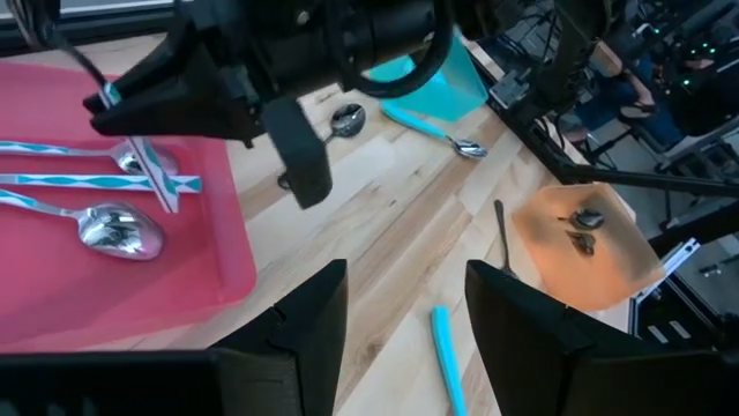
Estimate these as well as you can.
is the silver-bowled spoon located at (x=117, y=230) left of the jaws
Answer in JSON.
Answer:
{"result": true}
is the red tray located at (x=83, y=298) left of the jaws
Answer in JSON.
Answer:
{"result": true}
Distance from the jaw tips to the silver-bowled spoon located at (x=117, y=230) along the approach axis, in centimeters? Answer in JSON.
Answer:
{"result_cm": 15.4}
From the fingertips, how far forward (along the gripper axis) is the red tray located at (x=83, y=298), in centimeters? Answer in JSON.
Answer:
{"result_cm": 12.0}
